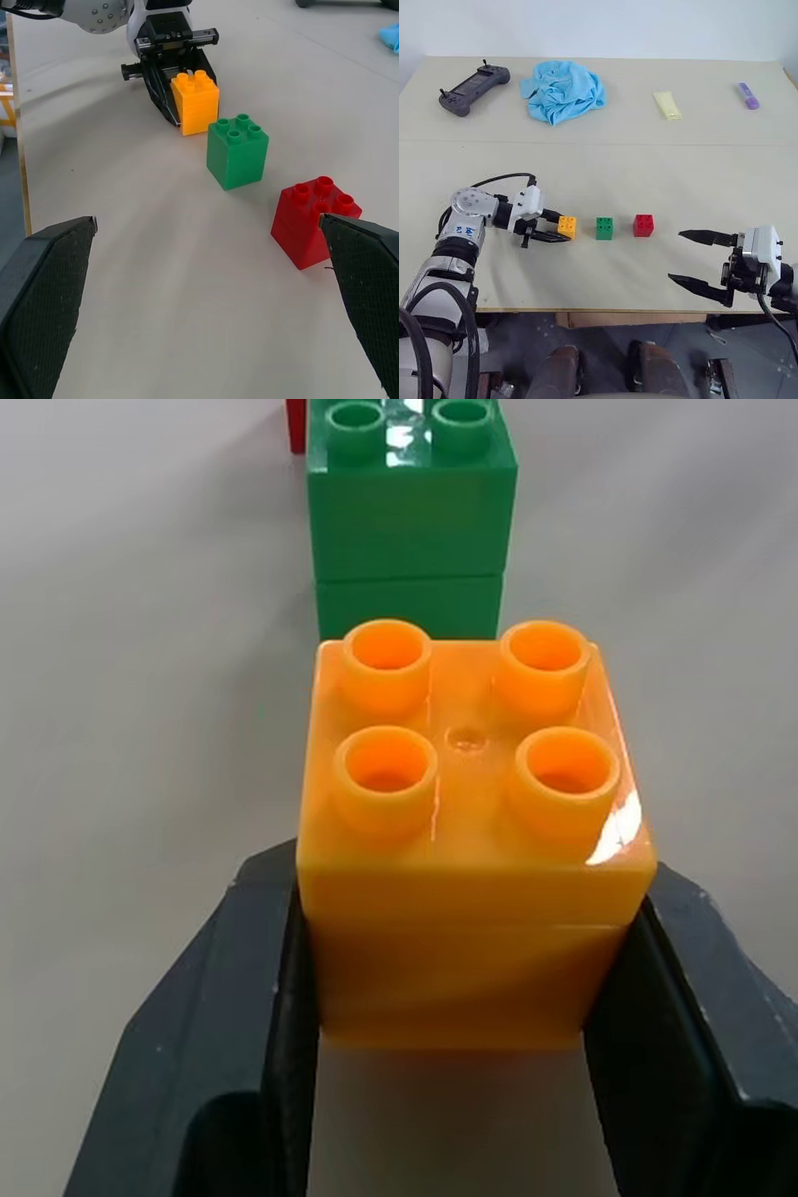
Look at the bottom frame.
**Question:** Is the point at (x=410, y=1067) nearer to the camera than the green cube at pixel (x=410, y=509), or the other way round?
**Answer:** point at (x=410, y=1067)

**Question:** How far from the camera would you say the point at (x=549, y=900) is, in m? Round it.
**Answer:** 0.07

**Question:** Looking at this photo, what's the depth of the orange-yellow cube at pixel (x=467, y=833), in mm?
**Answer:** 71

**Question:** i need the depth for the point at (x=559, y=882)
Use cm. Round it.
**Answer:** 7

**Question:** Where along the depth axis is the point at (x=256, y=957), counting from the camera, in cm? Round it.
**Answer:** 7

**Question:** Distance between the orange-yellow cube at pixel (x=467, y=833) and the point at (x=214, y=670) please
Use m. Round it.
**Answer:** 0.09

